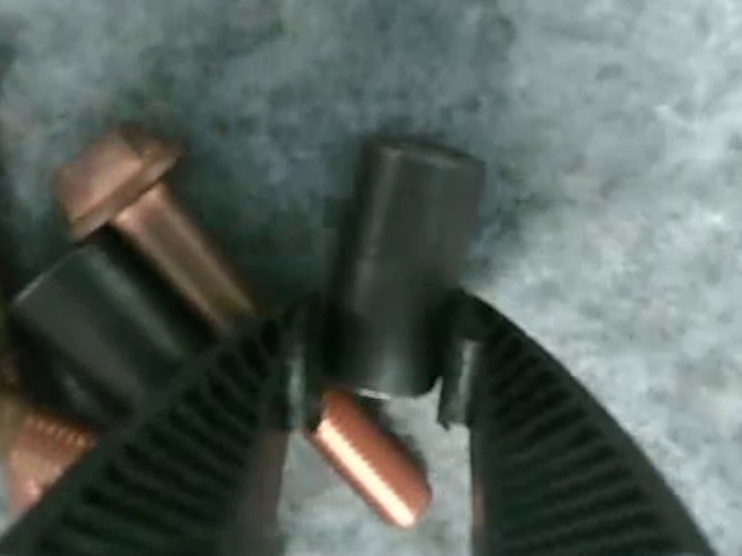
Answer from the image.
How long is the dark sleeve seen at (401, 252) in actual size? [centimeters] I'd guess 3.5 centimeters.
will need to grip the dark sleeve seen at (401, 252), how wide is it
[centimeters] I'd say 1.7 centimeters.
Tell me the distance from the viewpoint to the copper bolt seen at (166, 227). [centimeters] It's about 11.4 centimeters away.
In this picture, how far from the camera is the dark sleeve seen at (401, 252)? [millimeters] 110 millimeters or so.
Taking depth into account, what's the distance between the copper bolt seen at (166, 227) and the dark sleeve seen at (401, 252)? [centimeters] It comes to 3.3 centimeters.
